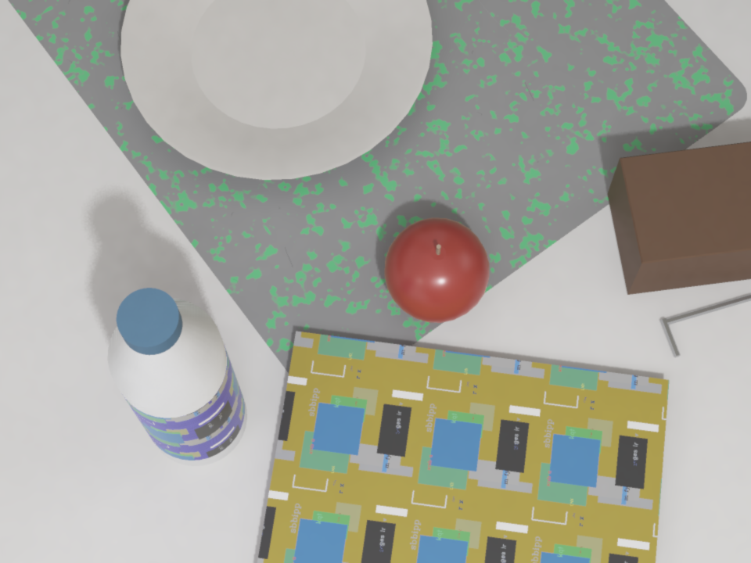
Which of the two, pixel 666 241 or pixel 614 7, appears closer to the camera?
pixel 666 241

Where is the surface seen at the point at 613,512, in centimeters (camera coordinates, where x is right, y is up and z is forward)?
(13.7, -13.3, 83.9)

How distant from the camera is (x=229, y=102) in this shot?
941 millimetres

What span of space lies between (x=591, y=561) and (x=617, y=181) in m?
0.228

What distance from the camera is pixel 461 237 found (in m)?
0.853

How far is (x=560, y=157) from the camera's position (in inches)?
36.57

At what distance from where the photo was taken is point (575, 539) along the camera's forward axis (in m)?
0.834

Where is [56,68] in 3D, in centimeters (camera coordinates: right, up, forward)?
(-20.9, 14.0, 95.6)

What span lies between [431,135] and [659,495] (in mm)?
269

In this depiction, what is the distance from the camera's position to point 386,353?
0.873 meters

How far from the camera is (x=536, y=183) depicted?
3.028 feet

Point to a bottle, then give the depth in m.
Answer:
[177,377], 0.726 m

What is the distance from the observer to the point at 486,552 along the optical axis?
32.75 inches

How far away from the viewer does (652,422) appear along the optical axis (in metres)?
0.857

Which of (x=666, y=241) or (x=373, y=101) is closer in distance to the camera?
(x=666, y=241)

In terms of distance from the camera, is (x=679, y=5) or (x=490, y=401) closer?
(x=490, y=401)

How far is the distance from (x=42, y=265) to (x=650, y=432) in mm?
386

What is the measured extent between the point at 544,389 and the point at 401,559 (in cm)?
13.2
